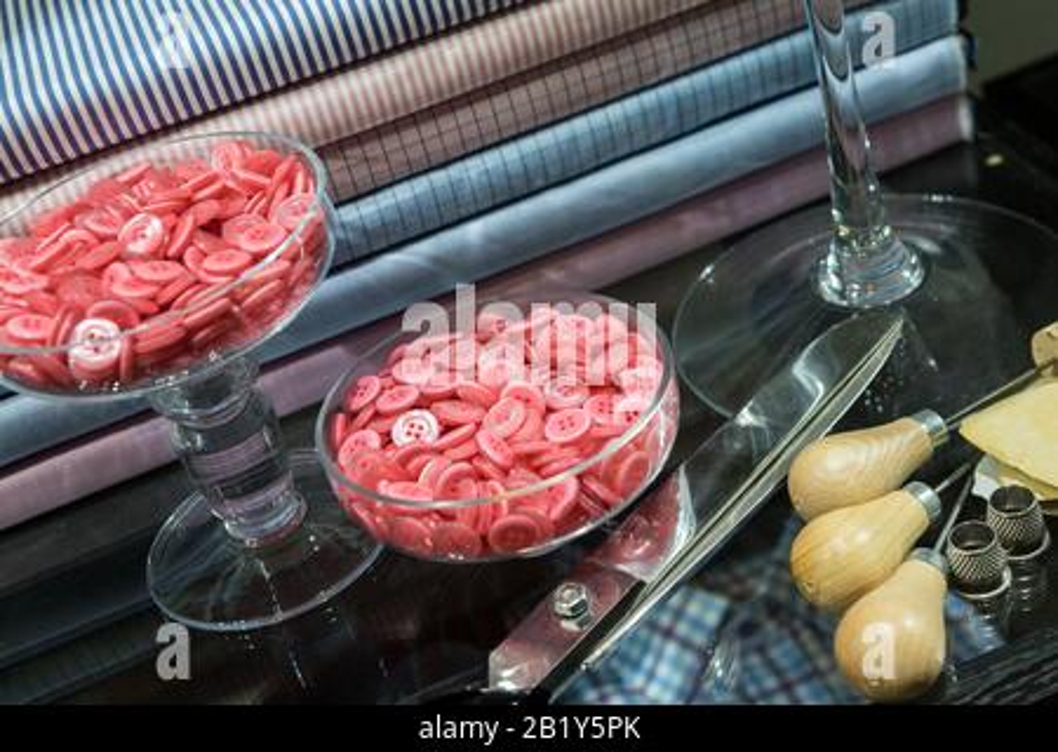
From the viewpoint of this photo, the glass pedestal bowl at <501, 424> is 79.5 centimetres away.
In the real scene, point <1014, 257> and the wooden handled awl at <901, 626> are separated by 22.5 centimetres, point to point.
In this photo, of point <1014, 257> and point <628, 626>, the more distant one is point <1014, 257>.
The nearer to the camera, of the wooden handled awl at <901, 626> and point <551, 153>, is the wooden handled awl at <901, 626>.
